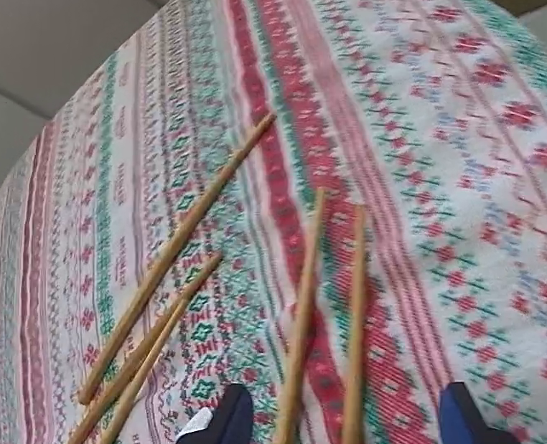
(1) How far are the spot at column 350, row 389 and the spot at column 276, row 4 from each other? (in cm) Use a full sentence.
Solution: A string stretched from the spot at column 350, row 389 to the spot at column 276, row 4 would measure 27.6 cm.
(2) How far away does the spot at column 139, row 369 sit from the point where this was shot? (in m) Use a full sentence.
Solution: From where the picture was taken, the spot at column 139, row 369 is about 0.246 m away.
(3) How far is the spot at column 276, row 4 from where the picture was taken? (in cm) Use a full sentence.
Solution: The spot at column 276, row 4 appears at a camera distance of 31.0 cm.
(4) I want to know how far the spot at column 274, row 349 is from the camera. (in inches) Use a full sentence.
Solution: The spot at column 274, row 349 lies at roughly 7.9 in from the camera.
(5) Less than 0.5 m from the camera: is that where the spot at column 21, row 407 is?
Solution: yep
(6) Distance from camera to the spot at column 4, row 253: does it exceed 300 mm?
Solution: yep
